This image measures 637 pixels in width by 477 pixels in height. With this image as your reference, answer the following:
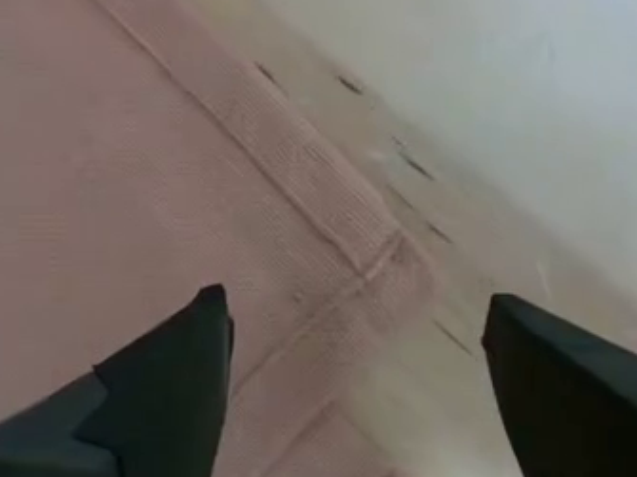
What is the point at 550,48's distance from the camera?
0.474 ft

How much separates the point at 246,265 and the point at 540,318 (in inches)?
2.88

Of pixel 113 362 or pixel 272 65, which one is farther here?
pixel 272 65

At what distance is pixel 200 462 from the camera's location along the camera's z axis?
8.6cm

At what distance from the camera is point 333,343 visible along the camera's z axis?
5.66 inches

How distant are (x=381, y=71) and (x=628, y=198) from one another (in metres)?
0.07

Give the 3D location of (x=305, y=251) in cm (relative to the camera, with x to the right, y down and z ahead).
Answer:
(-0.3, 0.3, 14.5)

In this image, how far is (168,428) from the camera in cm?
7.3

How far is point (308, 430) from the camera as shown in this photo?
14.3 cm

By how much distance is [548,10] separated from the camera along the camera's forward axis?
0.14 metres

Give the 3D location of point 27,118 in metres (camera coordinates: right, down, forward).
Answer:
(-0.072, -0.030, 0.151)

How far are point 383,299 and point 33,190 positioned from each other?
0.09 meters

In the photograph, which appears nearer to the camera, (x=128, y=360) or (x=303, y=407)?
(x=128, y=360)

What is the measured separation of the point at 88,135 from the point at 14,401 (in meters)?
0.07

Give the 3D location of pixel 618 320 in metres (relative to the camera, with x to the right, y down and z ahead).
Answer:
(0.068, 0.019, 0.140)

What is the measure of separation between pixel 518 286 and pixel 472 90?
47 millimetres

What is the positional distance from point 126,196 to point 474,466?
102 mm

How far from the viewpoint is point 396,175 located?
0.475 ft

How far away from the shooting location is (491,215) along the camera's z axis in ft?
0.47

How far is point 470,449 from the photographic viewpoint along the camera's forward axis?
141 millimetres

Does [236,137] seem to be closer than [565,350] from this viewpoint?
No
